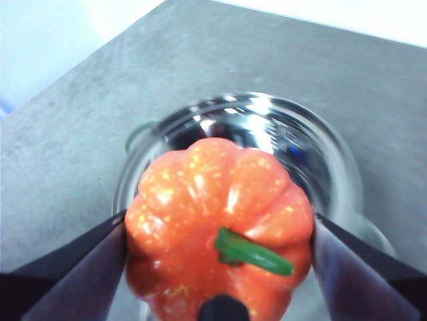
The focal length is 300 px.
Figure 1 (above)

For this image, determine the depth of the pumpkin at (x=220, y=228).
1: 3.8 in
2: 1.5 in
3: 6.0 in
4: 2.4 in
1: 3.8 in
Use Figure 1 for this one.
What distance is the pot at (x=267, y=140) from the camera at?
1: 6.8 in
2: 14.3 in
2: 14.3 in
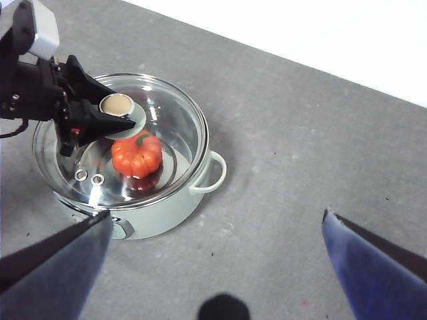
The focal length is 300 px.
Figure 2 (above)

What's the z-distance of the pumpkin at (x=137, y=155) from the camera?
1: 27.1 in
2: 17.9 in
2: 17.9 in
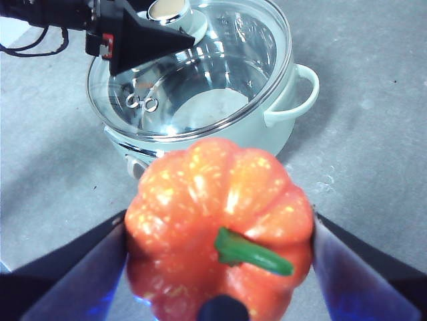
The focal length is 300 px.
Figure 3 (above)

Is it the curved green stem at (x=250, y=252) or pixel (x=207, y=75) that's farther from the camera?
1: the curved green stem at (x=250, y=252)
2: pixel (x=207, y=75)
2: pixel (x=207, y=75)
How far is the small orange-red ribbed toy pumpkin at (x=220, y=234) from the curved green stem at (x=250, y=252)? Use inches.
0.4 in
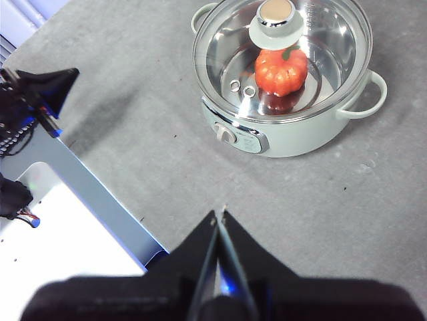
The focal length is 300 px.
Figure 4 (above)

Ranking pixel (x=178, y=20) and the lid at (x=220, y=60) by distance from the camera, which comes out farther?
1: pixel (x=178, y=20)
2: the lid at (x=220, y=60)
1: pixel (x=178, y=20)
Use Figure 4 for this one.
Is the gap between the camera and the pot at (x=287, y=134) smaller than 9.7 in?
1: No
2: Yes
1: No
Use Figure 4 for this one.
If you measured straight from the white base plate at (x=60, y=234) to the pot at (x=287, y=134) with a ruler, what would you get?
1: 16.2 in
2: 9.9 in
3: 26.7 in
1: 16.2 in
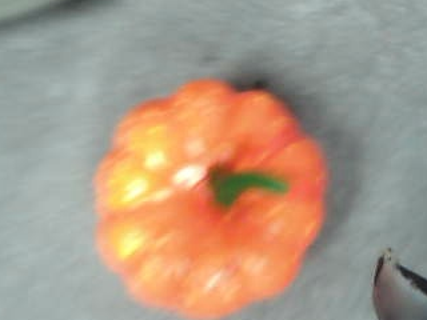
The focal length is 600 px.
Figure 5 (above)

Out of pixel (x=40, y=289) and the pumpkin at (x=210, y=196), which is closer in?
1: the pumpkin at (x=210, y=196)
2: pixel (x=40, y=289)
1: the pumpkin at (x=210, y=196)
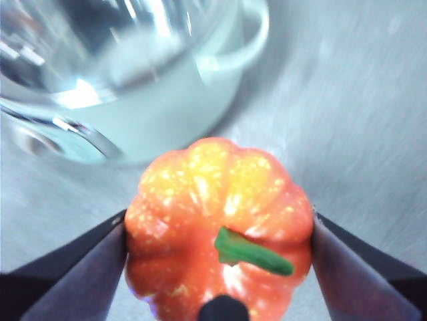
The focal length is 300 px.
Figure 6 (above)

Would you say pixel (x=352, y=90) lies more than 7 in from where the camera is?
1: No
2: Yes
2: Yes
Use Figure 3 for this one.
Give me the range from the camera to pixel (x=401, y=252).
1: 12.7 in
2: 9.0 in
1: 12.7 in
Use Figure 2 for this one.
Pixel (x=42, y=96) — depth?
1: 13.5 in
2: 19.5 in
1: 13.5 in
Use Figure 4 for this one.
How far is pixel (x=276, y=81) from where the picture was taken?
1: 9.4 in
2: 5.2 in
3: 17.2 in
3: 17.2 in
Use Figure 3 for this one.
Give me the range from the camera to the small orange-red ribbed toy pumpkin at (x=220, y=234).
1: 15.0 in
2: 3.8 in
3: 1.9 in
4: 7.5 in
2: 3.8 in
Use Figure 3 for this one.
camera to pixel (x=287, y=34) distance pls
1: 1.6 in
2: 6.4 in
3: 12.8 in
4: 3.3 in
3: 12.8 in
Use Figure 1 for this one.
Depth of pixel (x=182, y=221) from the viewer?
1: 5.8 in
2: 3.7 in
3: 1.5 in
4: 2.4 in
2: 3.7 in
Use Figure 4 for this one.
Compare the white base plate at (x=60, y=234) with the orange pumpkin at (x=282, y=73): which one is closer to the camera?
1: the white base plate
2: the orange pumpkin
2: the orange pumpkin
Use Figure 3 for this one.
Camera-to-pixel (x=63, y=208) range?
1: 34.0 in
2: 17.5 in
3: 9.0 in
2: 17.5 in
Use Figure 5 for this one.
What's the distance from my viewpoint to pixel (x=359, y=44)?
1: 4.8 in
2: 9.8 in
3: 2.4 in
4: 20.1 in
2: 9.8 in
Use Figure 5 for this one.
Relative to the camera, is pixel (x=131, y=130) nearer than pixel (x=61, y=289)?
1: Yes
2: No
1: Yes
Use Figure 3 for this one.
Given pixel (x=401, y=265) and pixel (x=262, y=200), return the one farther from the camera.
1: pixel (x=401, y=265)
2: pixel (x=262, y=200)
2: pixel (x=262, y=200)
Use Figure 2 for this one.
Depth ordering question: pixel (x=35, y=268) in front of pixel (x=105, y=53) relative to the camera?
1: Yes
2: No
1: Yes
